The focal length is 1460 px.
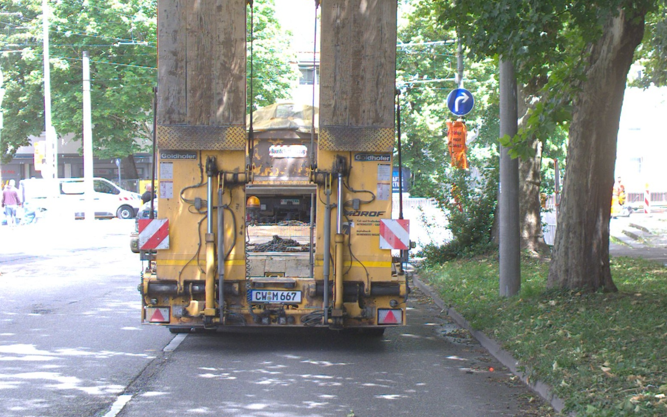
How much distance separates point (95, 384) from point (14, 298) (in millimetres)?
9494

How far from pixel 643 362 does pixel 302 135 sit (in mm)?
13675

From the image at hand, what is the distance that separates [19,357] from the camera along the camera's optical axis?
1345 centimetres

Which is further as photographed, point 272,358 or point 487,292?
point 487,292

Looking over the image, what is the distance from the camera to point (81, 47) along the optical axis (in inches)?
2373

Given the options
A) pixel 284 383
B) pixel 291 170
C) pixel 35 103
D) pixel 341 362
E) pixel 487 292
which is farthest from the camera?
pixel 35 103

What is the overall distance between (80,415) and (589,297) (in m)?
7.51

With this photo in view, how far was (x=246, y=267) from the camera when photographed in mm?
13439

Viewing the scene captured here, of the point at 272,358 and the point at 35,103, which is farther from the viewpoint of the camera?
the point at 35,103

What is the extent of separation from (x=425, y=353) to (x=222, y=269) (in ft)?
7.75

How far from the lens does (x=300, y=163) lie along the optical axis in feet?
80.3

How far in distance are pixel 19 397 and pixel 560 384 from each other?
4.04 metres

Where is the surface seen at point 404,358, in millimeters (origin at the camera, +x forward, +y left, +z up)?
(13702, -663, -1395)

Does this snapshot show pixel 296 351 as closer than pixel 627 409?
No

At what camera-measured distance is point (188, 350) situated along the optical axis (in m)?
14.3

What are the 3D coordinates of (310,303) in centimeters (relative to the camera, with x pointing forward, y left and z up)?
(1359, 21, -88)

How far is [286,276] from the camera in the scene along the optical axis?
13847mm

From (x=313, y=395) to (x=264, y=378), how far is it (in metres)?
1.04

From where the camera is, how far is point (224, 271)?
13.4 meters

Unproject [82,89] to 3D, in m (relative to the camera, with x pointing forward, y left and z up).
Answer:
(61.82, 10.65, 4.99)

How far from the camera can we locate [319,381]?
1214cm

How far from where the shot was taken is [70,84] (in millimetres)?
61100

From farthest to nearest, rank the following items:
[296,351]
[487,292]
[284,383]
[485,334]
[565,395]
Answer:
[487,292] → [485,334] → [296,351] → [284,383] → [565,395]
